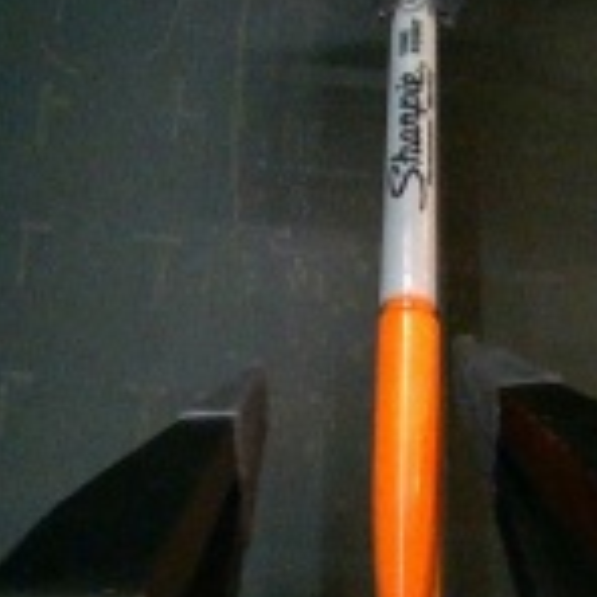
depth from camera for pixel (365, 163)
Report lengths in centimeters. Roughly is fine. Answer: 24cm
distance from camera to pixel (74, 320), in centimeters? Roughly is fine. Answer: 23cm
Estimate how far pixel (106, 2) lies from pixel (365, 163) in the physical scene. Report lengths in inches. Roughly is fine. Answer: 5in
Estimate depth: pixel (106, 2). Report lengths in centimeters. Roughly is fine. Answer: 26cm
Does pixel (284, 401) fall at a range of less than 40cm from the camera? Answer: yes
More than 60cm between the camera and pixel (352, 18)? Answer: no
